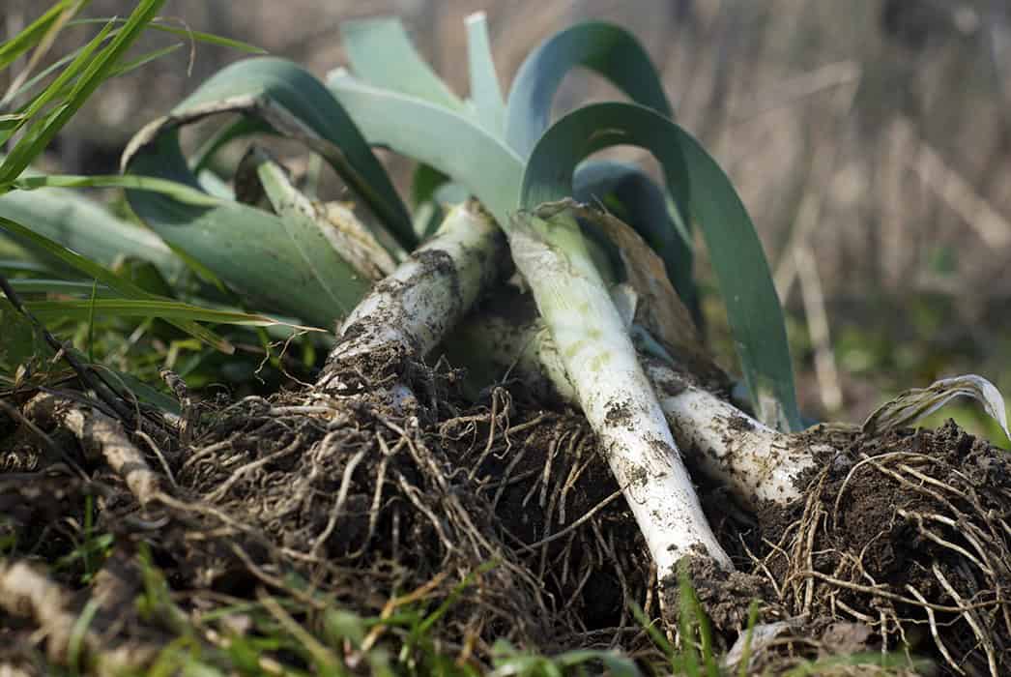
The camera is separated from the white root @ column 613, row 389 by 597 mm.
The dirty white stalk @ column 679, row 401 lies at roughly 634 mm from the camera.
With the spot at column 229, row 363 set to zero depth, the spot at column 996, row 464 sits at -195 mm.
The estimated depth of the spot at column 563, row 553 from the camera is 567 mm.
